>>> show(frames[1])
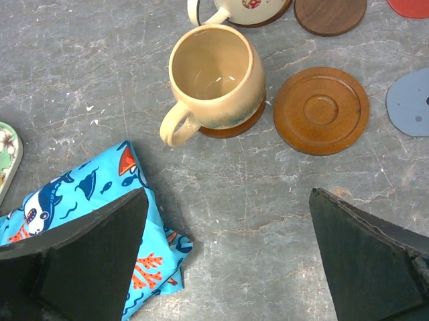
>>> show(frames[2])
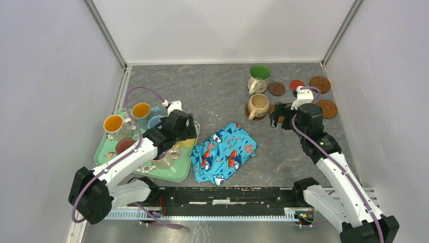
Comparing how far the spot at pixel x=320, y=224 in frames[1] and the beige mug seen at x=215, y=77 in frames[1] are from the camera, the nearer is the spot at pixel x=320, y=224 in frames[1].
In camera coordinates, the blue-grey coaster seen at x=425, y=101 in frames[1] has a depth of 315 millimetres.
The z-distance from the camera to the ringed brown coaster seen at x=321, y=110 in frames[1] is 337 millimetres.
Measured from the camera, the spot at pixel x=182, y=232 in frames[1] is 349 millimetres away.
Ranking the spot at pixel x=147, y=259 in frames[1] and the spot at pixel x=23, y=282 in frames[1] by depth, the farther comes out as the spot at pixel x=147, y=259 in frames[1].
